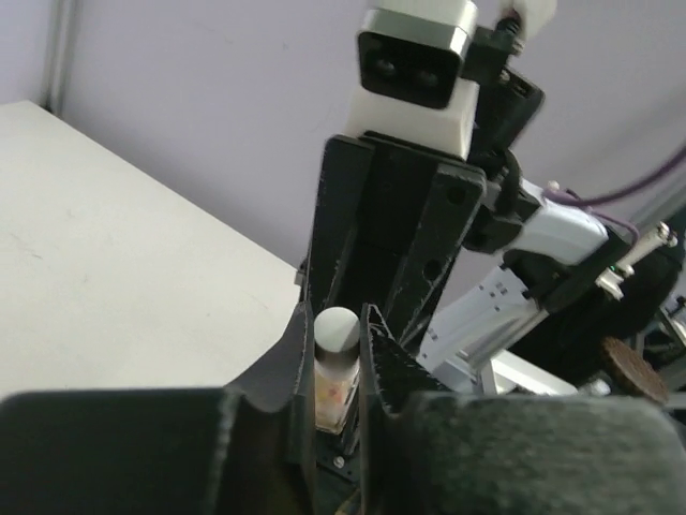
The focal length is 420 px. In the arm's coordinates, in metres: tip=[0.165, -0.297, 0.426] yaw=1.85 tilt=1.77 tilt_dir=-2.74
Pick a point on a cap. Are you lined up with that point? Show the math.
Cap: pixel (337, 328)
Where the gripper would land if it went straight down: below the image
Offset right in the image: about -0.006 m
Offset up in the image: about -0.018 m (as if seen from straight overhead; perspective puts the point's pixel above the landing spot)
Image right, in the arm's axes = (cos(yaw), sin(yaw)) = (cos(1.85), sin(1.85)) = (-0.276, 0.961)
Image up, in the arm's axes = (-sin(yaw), cos(yaw)) = (-0.961, -0.276)
Move = offset right * image right + offset up * image up = -0.006 * (-0.276, 0.961) + (-0.018) * (-0.961, -0.276) = (0.019, -0.001) m
Target = tip + move = (0.165, -0.297) + (0.019, -0.001) = (0.184, -0.298) m
Length of the move = sqrt(0.019^2 + (-0.001)^2) = 0.019 m
Lined up (within 0.02 m)? 0.019 < 0.02, so yes
